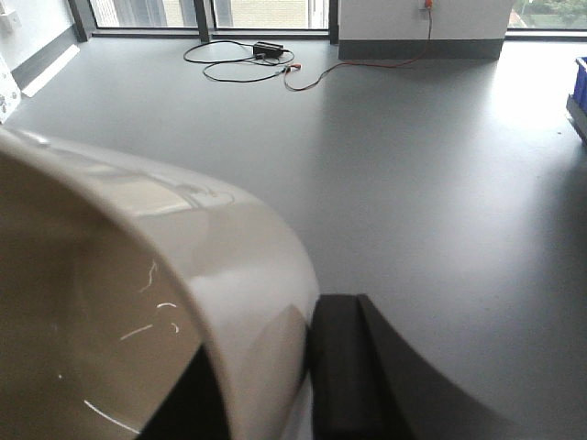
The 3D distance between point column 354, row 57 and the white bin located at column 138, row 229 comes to 2.6 metres.
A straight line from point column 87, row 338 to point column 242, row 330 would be 0.1 metres long.
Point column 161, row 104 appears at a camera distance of 2.3 metres.
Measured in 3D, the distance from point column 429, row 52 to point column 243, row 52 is 1.0 metres.
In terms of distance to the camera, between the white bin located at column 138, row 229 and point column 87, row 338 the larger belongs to point column 87, row 338.
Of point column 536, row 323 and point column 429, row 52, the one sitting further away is point column 429, row 52.
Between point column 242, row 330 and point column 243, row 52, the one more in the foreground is point column 242, row 330.
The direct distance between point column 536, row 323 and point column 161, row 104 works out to 1.8 metres.
